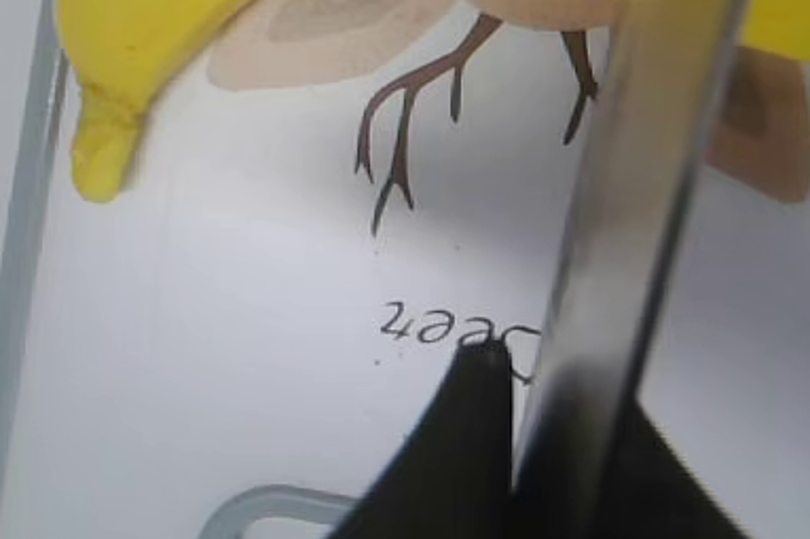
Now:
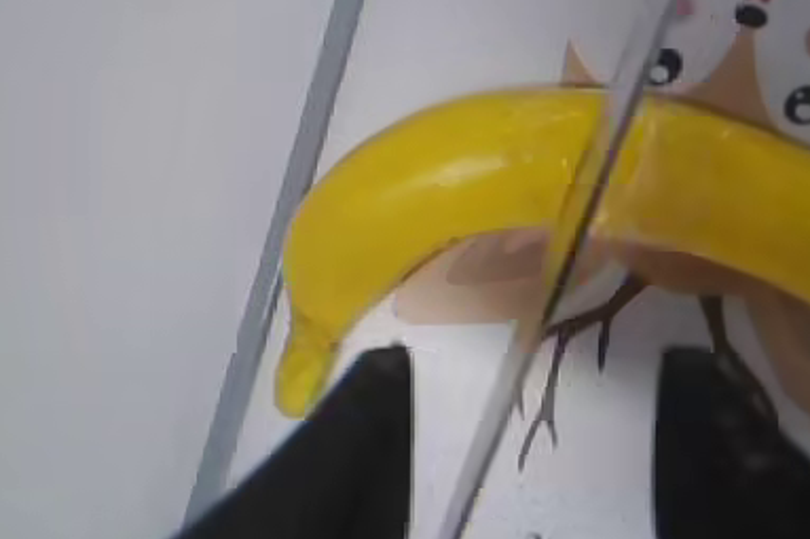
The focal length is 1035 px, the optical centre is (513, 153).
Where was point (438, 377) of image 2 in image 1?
[272, 146]
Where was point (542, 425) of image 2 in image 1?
[395, 188]
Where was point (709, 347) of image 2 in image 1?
[576, 88]
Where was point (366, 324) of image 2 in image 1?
[178, 93]
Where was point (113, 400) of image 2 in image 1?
out of view
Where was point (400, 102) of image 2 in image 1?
out of view
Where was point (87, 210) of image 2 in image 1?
out of view
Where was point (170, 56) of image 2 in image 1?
out of view
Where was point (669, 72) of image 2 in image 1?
out of view
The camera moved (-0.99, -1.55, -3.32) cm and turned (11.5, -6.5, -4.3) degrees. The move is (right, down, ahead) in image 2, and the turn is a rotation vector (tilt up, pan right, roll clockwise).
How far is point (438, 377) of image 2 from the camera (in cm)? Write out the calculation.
In image 1: (272, 146)
Lens distortion: small
Corrected for the turn = (272, 146) rotated by (-11.5, 6.5, 4.3) degrees = (384, 341)
Disparity in x = 384 − 438 = -54 px
Pixels from centre = 384 − 513 = -129 px
Depth = (focal length × move right − pixels from centre × move ahead) / disparity = (1035 × (-0.99) − (-129) × (-3.32)) / (-54) = (-1024.65 − 428.28) / (-54) = -1452.93 / (-54) = 26.9 cm
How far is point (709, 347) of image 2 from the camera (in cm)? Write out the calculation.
In image 1: (576, 88)
Lens distortion: small
Corrected for the turn = (576, 88) rotated by (-11.5, 6.5, 4.3) degrees = (693, 307)
Disparity in y = 307 − 347 = -40 px
Pixels from centre = 307 − 153 = 154 px
Depth = (focal length × move down − pixels from centre × move ahead) / disparity = (1035 × (-1.55) − 154 × (-3.32)) / (-40) = (-1604.25 − (-511.28)) / (-40) = -1092.97 / (-40) = 27.3 cm
